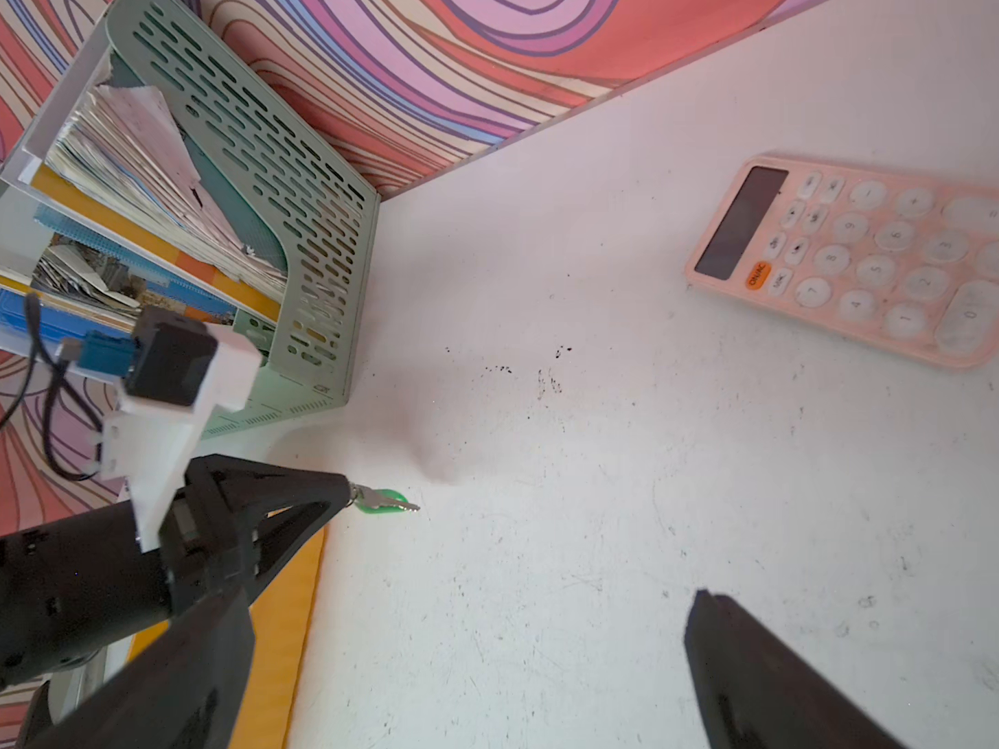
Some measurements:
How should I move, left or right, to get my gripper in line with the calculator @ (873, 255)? Right
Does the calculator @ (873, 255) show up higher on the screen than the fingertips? Yes
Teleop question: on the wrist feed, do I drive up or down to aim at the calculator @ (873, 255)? Up
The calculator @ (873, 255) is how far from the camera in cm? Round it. 24 centimeters
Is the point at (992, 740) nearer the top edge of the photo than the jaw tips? No
